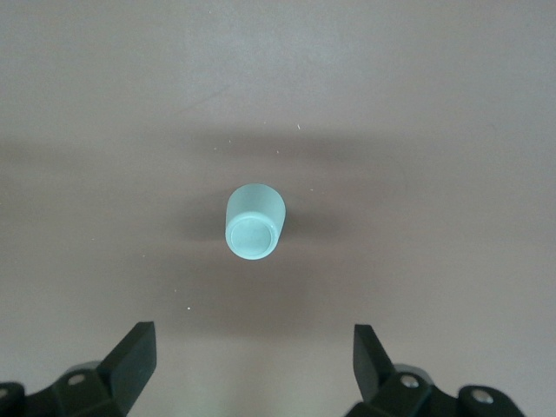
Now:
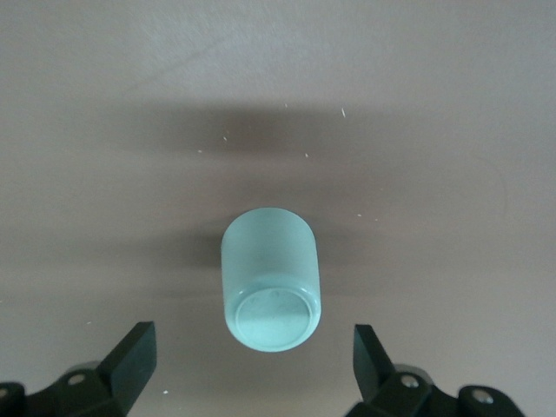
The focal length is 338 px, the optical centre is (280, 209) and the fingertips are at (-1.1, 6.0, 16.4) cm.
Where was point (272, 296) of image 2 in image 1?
[250, 223]
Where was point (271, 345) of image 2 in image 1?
[250, 254]
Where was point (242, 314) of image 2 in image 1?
[234, 234]
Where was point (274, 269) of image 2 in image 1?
[253, 210]
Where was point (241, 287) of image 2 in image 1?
[233, 219]
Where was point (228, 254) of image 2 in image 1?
[229, 208]
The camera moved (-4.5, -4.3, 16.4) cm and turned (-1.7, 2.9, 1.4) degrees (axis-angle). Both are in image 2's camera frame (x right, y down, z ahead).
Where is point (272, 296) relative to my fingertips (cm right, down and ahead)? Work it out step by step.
Match in image 1: (250, 223)
Lens distortion: small
With the camera's turn undone = (250, 223) rotated by (1.7, -2.9, -1.4) degrees = (233, 214)
Shift in y = 214 - 296 = -82 px
Pixels from centre = 214 - 209 = 5 px
Depth = (focal length · move down - pixels from centre · move ahead) / shift = (338 · (-4.3) - 5 · 16.4) / (-82) = (-1453.4 - 82) / (-82) = -1535.4 / (-82) = 18.7 cm
Right of the camera = (x - centre x) · depth / focal length = (272 - 280) · 18.7 / 338 = -0.4 cm
Down from the camera = (y - centre y) · depth / focal length = (296 - 209) · 18.7 / 338 = 4.8 cm
Offset = (right, down, depth) - fingertips = (-0.4, 4.8, 18.7) - (-1.1, 6.0, 16.4) = (0.7, -1.2, 2.3) cm
Between the fingers? no
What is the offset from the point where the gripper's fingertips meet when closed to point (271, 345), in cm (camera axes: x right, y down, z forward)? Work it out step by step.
Match in image 1: (250, 254)
Lens distortion: small
With the camera's turn undone = (250, 254) rotated by (1.7, -2.9, -1.4) degrees = (234, 245)
Shift in y = 245 - 345 = -100 px
Pixels from centre = 245 - 209 = 36 px
Depth = (focal length · move down - pixels from centre · move ahead) / shift = (338 · (-4.3) - 36 · 16.4) / (-100) = (-1453.4 - 590.4) / (-100) = -2043.8 / (-100) = 20.4 cm
Right of the camera = (x - centre x) · depth / focal length = (271 - 280) · 20.4 / 338 = -0.5 cm
Down from the camera = (y - centre y) · depth / focal length = (345 - 209) · 20.4 / 338 = 8.2 cm
Offset = (right, down, depth) - fingertips = (-0.5, 8.2, 20.4) - (-1.1, 6.0, 16.4) = (0.6, 2.2, 4.0) cm
Between the fingers? no
